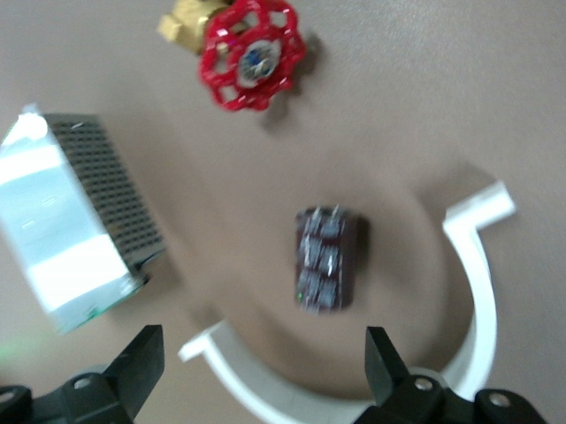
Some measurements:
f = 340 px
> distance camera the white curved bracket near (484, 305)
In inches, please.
5.3 inches
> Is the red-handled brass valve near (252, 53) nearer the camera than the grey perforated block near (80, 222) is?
Yes
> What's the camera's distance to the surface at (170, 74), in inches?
8.0 inches
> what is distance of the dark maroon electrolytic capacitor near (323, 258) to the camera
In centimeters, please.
15.9 centimeters
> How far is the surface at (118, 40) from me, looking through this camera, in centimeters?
21.4 centimeters
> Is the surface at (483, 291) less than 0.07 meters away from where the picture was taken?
No
